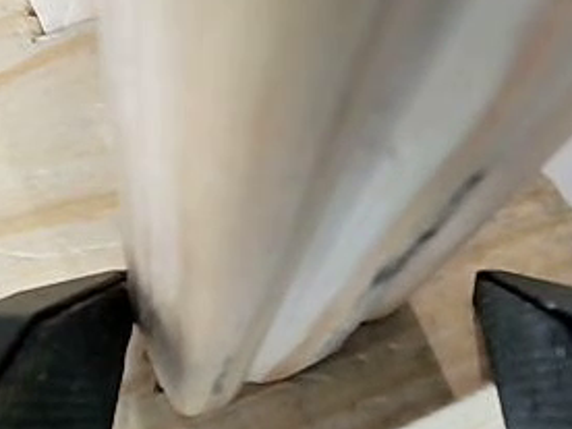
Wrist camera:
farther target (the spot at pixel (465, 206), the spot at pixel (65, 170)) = spot at pixel (65, 170)
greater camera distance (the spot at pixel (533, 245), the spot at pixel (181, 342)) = spot at pixel (533, 245)
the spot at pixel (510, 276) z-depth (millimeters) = 89
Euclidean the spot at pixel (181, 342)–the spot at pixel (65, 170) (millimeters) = 57
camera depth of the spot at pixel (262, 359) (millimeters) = 87
